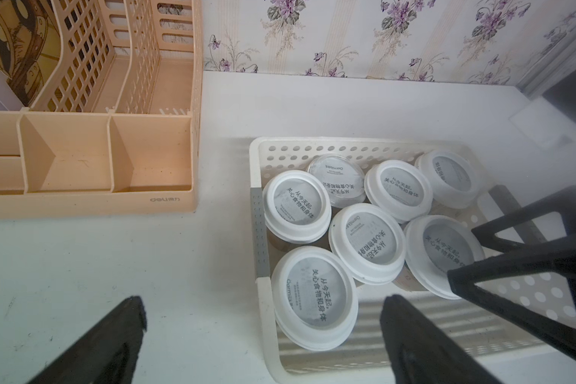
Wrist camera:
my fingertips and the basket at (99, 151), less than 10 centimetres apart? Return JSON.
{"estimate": false}

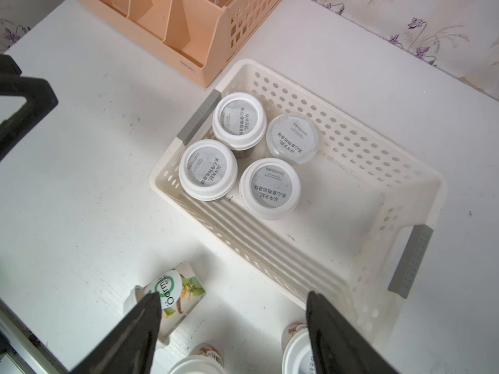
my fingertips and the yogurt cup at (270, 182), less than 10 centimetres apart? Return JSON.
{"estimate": false}

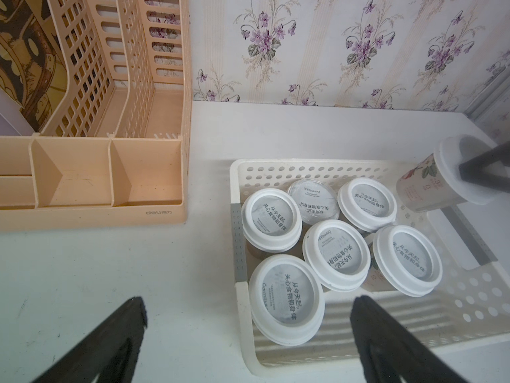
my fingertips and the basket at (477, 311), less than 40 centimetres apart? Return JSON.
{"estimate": true}

